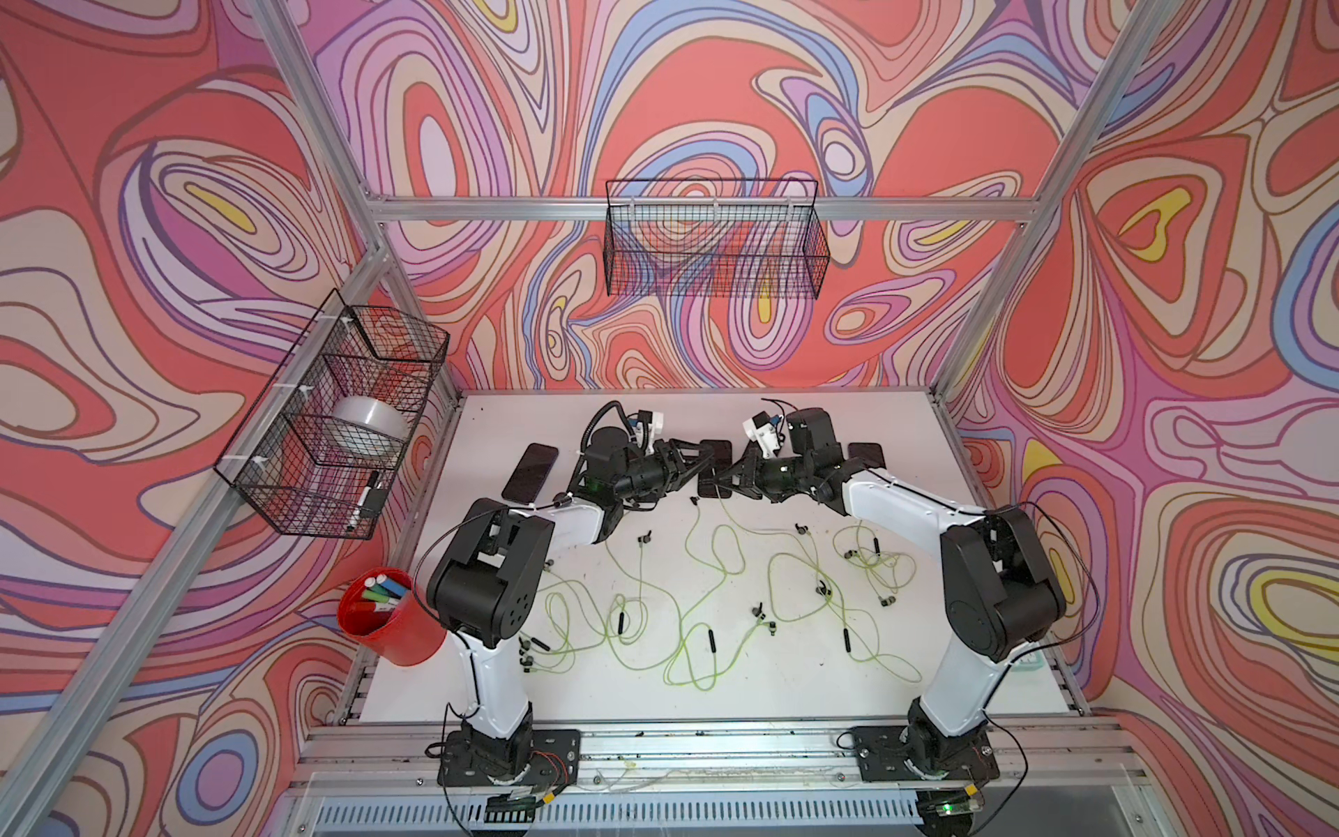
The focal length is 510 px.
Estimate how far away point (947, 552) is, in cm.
50.4
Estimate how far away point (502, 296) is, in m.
1.07
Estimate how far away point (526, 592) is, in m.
0.52
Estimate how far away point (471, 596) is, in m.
0.51
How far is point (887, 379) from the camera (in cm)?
126.1
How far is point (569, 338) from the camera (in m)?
1.15
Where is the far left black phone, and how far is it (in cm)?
(528, 478), 104.5 cm
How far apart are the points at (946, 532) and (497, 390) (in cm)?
105.1
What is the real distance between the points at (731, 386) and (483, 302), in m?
0.59
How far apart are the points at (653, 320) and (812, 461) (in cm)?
54.7
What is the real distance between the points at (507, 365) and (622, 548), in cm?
53.9
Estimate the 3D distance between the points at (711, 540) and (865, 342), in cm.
58.0
